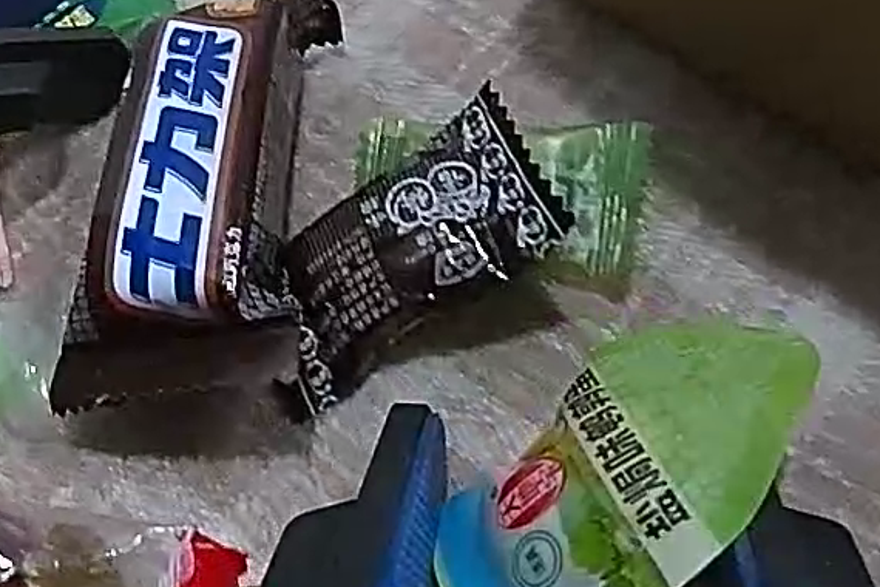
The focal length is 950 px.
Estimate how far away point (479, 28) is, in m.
0.171
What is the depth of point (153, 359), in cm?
12.4
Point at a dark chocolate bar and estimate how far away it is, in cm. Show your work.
Location: (468, 213)
Endpoints: (299, 322), (531, 158)
Span in pixels = √((531 - 299)² + (322 - 158)²) = 284 px
Real span ≈ 4.1 cm
Distance from the camera = focal length · real span / span in pixels = 950 · 4.1 / 284 = 13.7 cm
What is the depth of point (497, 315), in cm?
14.0
